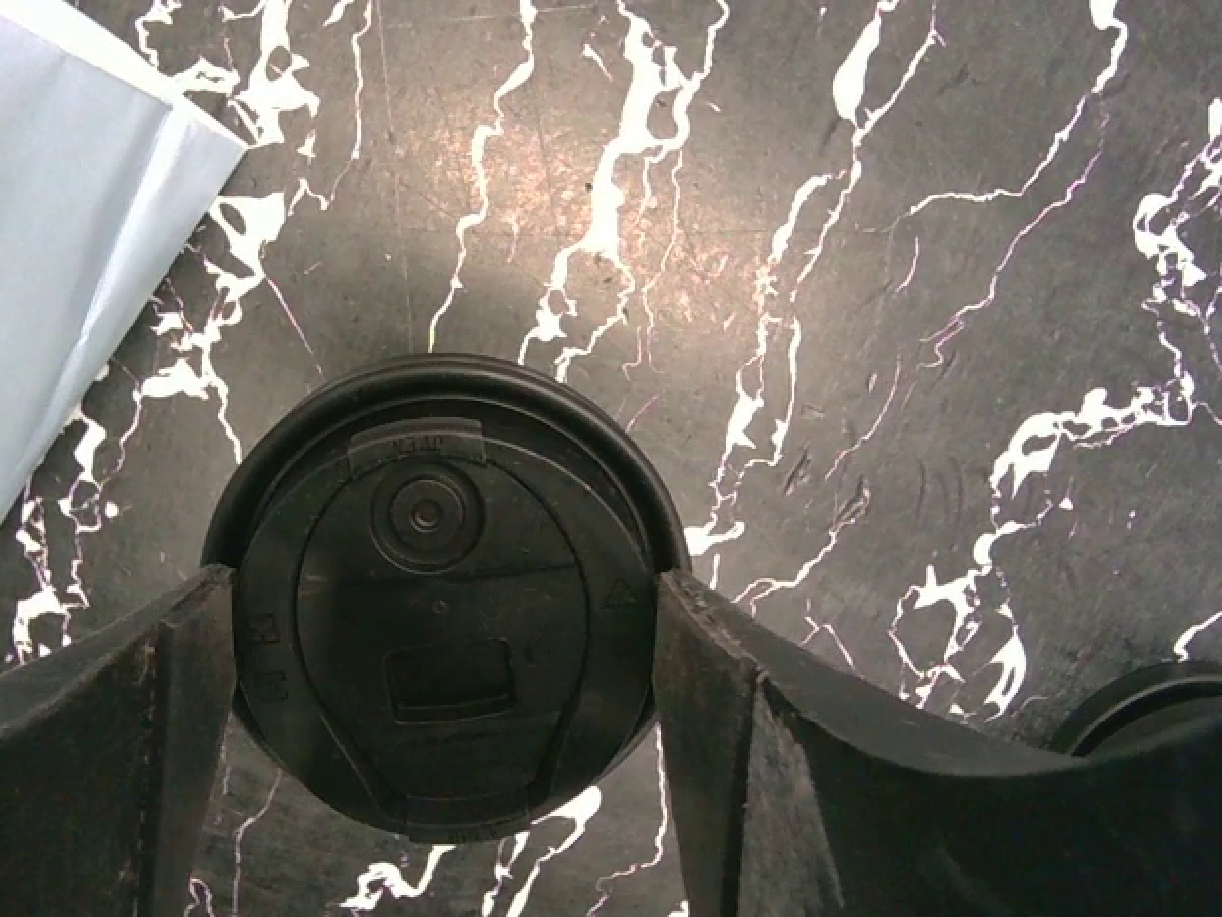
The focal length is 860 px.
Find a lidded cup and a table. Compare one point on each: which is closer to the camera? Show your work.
Lidded cup: pixel (445, 655), depth: about 14.5 cm
Table: pixel (935, 239), depth: about 24.8 cm
Depths: 14.5 < 24.8
Closer: lidded cup
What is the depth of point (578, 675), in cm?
14.6
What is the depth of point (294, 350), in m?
0.25
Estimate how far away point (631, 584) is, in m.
0.14
